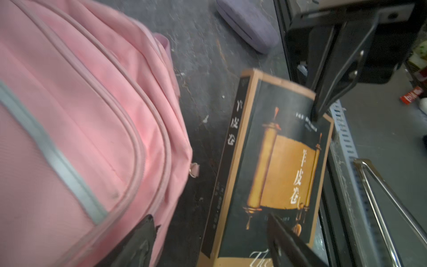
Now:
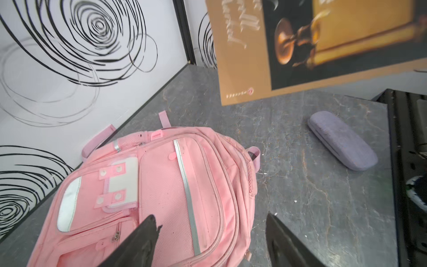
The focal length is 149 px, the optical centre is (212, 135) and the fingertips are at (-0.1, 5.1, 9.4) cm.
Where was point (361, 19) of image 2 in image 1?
out of view
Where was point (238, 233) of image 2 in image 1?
[171, 149]
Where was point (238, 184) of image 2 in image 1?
[148, 78]
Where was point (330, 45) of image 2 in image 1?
out of view
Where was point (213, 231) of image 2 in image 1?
[125, 164]
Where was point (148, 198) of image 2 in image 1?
out of view
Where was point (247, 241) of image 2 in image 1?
[187, 153]
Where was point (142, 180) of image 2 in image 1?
out of view
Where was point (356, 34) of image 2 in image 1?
out of view
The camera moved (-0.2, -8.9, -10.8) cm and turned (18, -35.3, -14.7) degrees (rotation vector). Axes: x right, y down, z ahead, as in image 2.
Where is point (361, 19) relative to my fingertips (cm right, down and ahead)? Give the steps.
Match in image 1: out of view, so can't triangulate
Estimated depth ≈ 12.1 cm
Right of the camera ≈ 12.2 cm
Down from the camera ≈ -8.8 cm
From the fingertips = (right, down, depth) - fingertips = (12.2, -8.8, 12.1) - (-0.1, 5.1, 9.4) = (12.3, -13.9, 2.7) cm
If I closed now, would that point be between the fingertips? no
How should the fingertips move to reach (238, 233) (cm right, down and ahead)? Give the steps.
Match in image 1: (171, 149)
Lens distortion: small, but non-square pixels can throw off triangulation
Estimated depth ≈ 24.8 cm
Right of the camera ≈ 4.4 cm
Down from the camera ≈ 15.2 cm
From the fingertips = (right, down, depth) - fingertips = (4.4, 15.2, 24.8) - (-0.1, 5.1, 9.4) = (4.5, 10.1, 15.4) cm
If I closed now, would that point be between the fingertips? no
